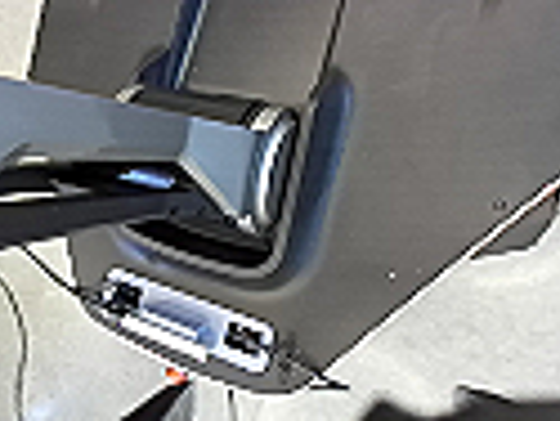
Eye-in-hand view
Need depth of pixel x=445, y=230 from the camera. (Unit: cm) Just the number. 36.3
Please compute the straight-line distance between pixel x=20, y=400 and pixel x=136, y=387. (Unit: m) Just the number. 0.441
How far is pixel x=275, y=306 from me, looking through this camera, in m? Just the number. 0.412
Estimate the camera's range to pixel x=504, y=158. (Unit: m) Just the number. 0.352
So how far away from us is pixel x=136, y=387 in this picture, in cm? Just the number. 92.3
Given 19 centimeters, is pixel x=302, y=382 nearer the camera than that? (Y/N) N
